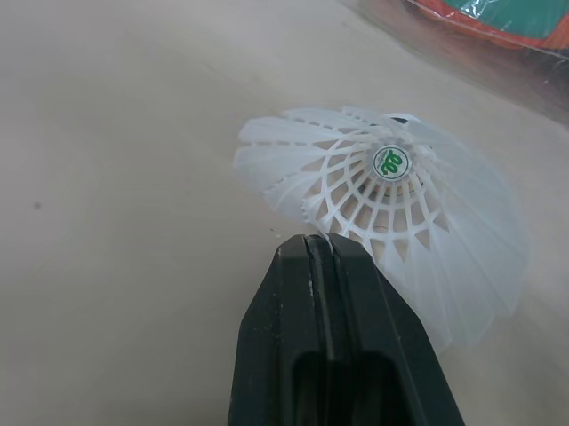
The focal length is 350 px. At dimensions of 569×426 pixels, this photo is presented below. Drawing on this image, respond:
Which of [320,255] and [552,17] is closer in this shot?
[320,255]

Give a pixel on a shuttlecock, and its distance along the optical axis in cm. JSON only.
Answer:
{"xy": [391, 182], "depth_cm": 12.9}

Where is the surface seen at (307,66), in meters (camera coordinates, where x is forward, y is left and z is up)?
(0.153, -0.009, 0.067)

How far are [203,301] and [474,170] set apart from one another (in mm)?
119

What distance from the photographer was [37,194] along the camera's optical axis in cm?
9.0

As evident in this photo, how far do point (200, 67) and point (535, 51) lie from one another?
173 mm

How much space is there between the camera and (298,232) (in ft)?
0.356

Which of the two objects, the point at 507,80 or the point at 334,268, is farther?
the point at 507,80

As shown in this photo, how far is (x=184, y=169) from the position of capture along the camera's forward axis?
10.6 centimetres

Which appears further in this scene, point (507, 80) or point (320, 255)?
point (507, 80)

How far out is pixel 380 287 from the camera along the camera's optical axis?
2.66 inches

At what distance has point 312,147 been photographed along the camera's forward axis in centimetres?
12.7

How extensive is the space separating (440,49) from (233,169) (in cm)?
14.0

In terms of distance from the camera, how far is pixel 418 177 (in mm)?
131

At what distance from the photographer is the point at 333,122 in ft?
0.451

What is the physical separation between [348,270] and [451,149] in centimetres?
9.9

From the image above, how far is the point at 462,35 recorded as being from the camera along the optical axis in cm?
17.6

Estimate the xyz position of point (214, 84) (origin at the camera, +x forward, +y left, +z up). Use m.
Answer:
(0.130, 0.027, 0.050)
